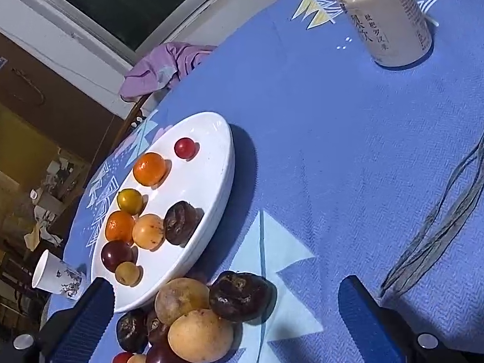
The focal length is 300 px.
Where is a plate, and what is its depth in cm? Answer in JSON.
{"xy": [202, 181], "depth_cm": 32.8}
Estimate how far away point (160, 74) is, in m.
1.086
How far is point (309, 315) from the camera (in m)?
0.171
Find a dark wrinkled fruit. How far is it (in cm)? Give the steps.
Pixel: (240, 296)
Edges: (209, 288), (267, 305)
Size in pixels = √((267 - 209)² + (305 - 288)²) = 60 px
Actual size ≈ 4.0 cm
Distance from the camera = focal length × actual size / size in pixels = 300 × 4.0 / 60 = 20.0 cm
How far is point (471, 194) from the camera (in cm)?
12.5
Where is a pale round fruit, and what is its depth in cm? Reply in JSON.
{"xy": [200, 338], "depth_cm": 17.8}
